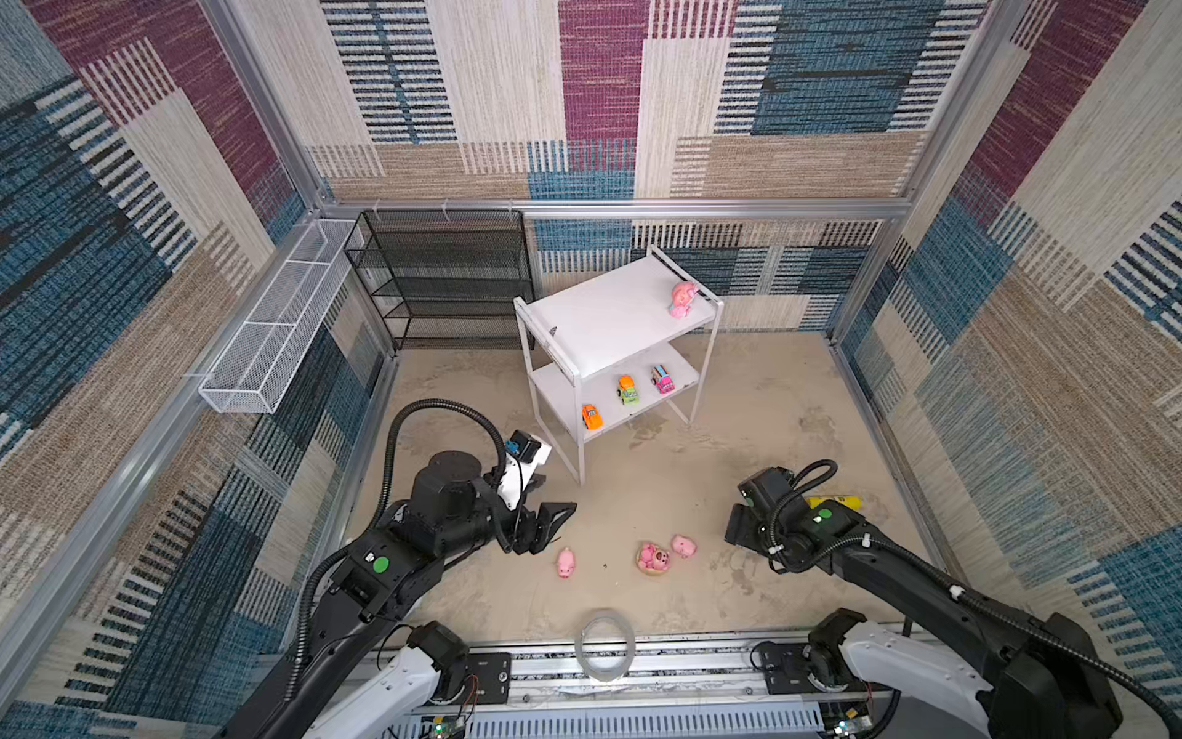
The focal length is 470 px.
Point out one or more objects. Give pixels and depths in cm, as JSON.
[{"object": "pink bear donut toy", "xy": [652, 560], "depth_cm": 83.7}, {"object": "green toy car", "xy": [627, 390], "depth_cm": 88.2}, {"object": "pink toy truck", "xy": [665, 385], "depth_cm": 89.8}, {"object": "clear tape roll", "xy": [622, 622], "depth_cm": 77.5}, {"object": "white wire basket", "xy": [252, 372], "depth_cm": 71.8}, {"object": "black wire rack", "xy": [437, 278], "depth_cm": 112.0}]
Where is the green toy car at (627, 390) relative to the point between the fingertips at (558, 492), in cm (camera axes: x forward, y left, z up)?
20.6, -11.3, 14.6
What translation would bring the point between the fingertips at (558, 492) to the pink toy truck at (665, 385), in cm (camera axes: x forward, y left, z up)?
22.2, -18.8, 15.5
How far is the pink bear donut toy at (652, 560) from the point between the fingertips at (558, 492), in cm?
27.4
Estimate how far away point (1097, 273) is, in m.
0.61
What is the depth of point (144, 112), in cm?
59.3
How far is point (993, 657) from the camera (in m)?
0.43
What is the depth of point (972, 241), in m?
0.81
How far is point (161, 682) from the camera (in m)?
0.61
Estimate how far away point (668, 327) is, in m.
0.79
